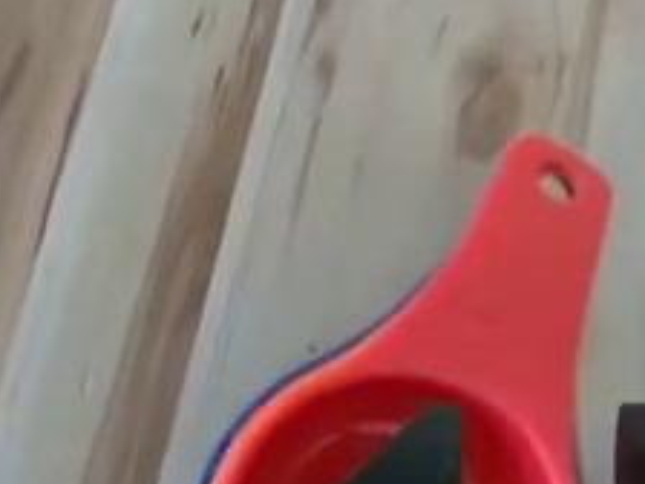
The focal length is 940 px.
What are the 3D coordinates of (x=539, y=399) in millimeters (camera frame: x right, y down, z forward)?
(47, 34, 197)

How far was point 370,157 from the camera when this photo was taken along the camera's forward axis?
10.58 inches

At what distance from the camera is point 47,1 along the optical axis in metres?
0.27

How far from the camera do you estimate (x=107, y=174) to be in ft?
0.86

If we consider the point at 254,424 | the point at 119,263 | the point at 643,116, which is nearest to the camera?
the point at 254,424

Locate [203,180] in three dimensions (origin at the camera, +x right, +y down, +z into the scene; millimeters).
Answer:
(-31, -17, 264)

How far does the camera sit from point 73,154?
0.26 meters

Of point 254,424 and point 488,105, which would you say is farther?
point 488,105

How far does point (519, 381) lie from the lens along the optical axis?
0.648ft

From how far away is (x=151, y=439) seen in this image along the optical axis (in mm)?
249

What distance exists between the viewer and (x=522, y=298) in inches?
8.05

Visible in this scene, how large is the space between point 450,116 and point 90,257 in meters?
0.11

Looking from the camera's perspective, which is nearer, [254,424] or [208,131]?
[254,424]

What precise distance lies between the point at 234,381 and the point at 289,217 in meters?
0.05

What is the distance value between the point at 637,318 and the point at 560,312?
7.2 cm

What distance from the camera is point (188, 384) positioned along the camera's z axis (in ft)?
0.83

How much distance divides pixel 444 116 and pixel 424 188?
0.90 inches

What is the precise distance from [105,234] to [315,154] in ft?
0.20

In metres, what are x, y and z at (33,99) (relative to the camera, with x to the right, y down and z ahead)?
(-0.076, -0.038, 0.265)

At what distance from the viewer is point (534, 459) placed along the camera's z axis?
19.6 centimetres

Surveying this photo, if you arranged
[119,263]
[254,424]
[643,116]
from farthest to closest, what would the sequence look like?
1. [643,116]
2. [119,263]
3. [254,424]

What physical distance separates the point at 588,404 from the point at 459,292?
0.08m
